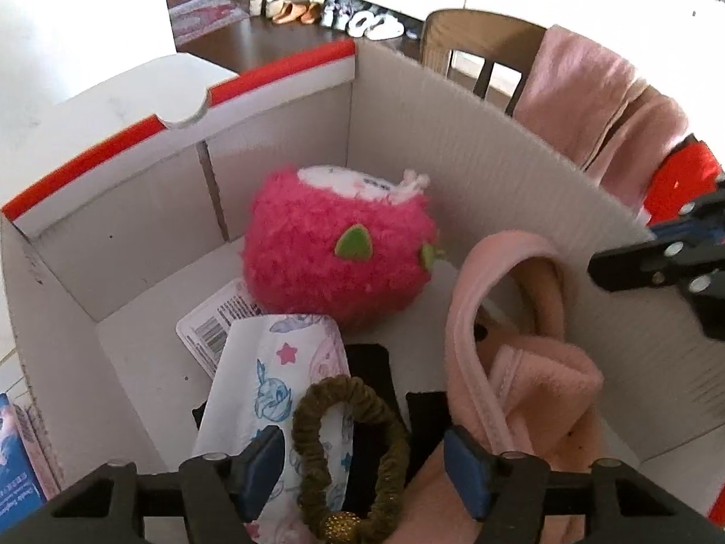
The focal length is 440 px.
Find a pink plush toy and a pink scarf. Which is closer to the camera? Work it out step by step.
Pink plush toy: pixel (340, 246), depth ≈ 17.4 cm
Pink scarf: pixel (602, 111), depth ≈ 40.5 cm
Comparison: 17.4 < 40.5
Answer: pink plush toy
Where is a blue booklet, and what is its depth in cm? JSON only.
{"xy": [1, 456], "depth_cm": 16.6}
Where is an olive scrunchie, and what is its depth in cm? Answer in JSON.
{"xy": [352, 460], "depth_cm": 18.9}
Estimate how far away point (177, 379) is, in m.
0.223
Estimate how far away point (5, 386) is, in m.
0.212
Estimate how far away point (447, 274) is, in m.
0.263
